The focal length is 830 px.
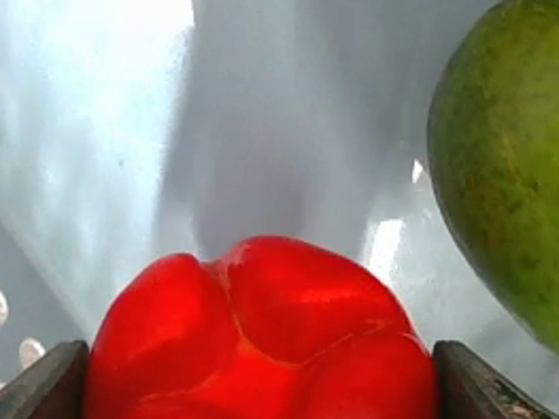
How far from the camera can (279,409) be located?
0.393ft

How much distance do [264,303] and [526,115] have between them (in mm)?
48

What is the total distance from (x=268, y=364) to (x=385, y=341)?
0.018 m

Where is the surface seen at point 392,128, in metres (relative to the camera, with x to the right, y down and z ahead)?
(0.022, -0.016, 0.167)

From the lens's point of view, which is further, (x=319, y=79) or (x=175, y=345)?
(x=319, y=79)

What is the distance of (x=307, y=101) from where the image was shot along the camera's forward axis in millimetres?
166

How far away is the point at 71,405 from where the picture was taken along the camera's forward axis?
0.126 meters

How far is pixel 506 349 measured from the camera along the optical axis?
188mm

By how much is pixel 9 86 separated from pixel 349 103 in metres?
0.069

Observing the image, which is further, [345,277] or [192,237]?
[192,237]

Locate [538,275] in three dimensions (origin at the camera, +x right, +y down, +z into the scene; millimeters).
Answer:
(40, 10, 127)

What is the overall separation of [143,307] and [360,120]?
0.207 feet

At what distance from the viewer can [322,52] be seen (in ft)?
0.532

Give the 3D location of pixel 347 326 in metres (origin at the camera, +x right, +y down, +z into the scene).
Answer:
(0.010, 0.018, 0.128)

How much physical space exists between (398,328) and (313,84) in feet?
0.184

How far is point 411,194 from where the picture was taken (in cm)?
17.3

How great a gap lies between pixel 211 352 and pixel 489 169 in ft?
0.165

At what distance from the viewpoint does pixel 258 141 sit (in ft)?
0.560

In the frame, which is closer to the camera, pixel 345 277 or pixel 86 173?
pixel 345 277

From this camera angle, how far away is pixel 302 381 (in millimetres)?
122

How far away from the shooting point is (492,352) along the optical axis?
0.188m
